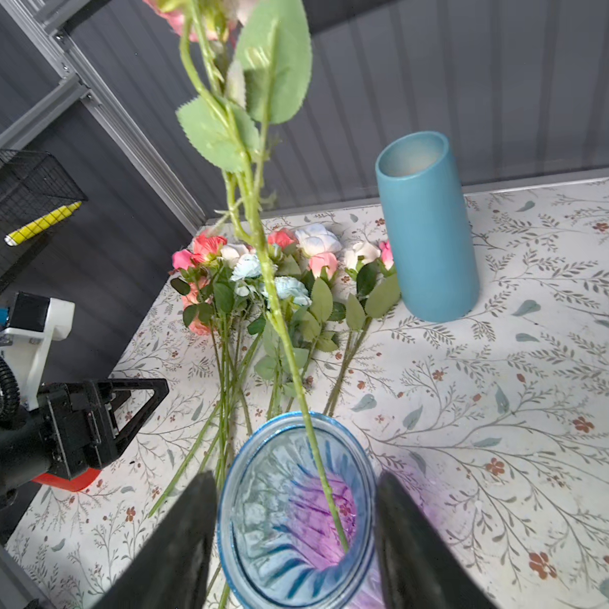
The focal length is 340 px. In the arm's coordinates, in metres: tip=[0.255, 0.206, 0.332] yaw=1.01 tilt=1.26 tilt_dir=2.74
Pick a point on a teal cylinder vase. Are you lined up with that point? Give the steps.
Teal cylinder vase: pixel (422, 201)
Going straight down, the gripper lands at: (443, 592)
Gap right in the picture ≈ 0.082 m (as if seen from straight overhead; perspective puts the point's pixel left of the landing spot)
Gap up in the picture ≈ 0.257 m
Picture right, in the arm's axes = (cos(yaw), sin(yaw)) = (cos(1.01), sin(1.01)) = (0.532, 0.847)
Picture up, in the arm's axes = (-sin(yaw), cos(yaw)) = (-0.847, 0.532)
Move = gap right × picture right + gap up × picture up = 0.082 × (0.532, 0.847) + 0.257 × (-0.847, 0.532) = (-0.174, 0.206) m
Target = tip + move = (0.255, 0.206) + (-0.174, 0.206) = (0.081, 0.412) m
Distance to move = √((-0.174)² + 0.206²) = 0.270 m
Lined up (within 0.02 m)? 0.270 ≥ 0.02, so no
